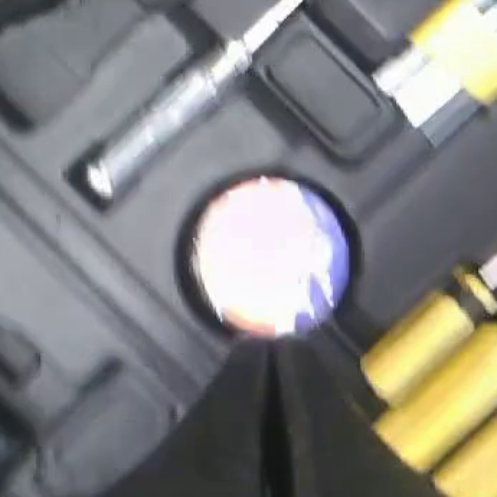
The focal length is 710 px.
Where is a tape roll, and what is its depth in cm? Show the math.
Pixel: (270, 254)
Endpoints: (187, 257), (350, 257)
Apparent span = 350 − 187 = 163 px
Physical span ≈ 5.5 cm
Depth = focal length × physical span ÷ apparent span = 710 × 5.5 ÷ 163 = 24.0 cm
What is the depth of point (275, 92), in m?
0.256
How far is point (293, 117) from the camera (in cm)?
25.2
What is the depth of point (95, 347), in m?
0.239
